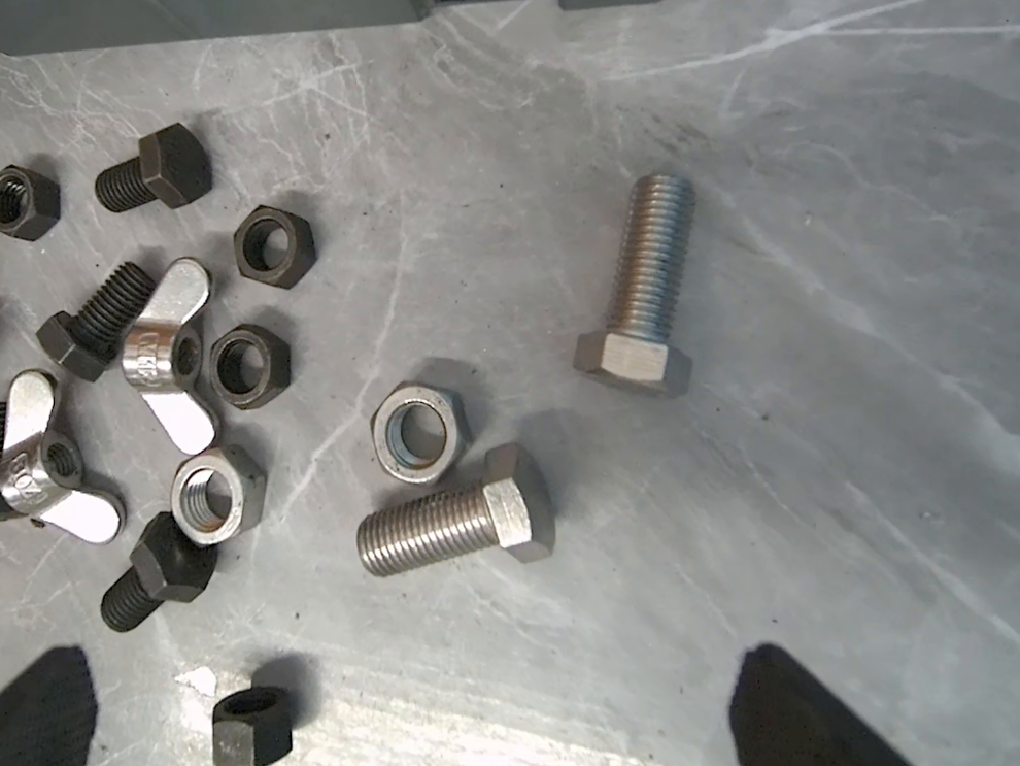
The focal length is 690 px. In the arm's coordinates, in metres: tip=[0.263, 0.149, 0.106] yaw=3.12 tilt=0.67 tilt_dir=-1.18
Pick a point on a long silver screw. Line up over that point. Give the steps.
Long silver screw: pixel (630, 354)
Spot straight below the gripper: (500, 553)
Gap right in the image ≈ 0.032 m
Gap up in the image ≈ 0.044 m
Image right, in the arm's axes = (cos(yaw), sin(yaw)) = (cos(3.12), sin(3.12)) = (-1.000, 0.022)
Image up, in the arm's axes = (-sin(yaw), cos(yaw)) = (-0.022, -1.000)
Move = gap right · image right + gap up · image up = 0.032 · (-1.000, 0.022) + 0.044 · (-0.022, -1.000) = (-0.033, -0.043) m
New position = tip + move = (0.263, 0.149) + (-0.033, -0.043) = (0.230, 0.106) m
Length of the move = √((-0.033)² + (-0.043)²) = 0.054 m
Lined up before the move (within 0.02 m)? 0.054 ≥ 0.02, so no
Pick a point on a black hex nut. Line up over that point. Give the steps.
Black hex nut: pixel (25, 199)
Spot straight below the gripper: (500, 553)
Gap right in the image ≈ -0.166 m
Gap up in the image ≈ 0.098 m
Image right, in the arm's axes = (cos(yaw), sin(yaw)) = (cos(3.12), sin(3.12)) = (-1.000, 0.022)
Image up, in the arm's axes = (-sin(yaw), cos(yaw)) = (-0.022, -1.000)
Move = gap right · image right + gap up · image up = -0.166 · (-1.000, 0.022) + 0.098 · (-0.022, -1.000) = (0.164, -0.102) m
New position = tip + move = (0.263, 0.149) + (0.164, -0.102) = (0.427, 0.047) m
Length of the move = √(0.164² + (-0.102)²) = 0.193 m
Lined up before the move (within 0.02 m)? 0.193 ≥ 0.02, so no
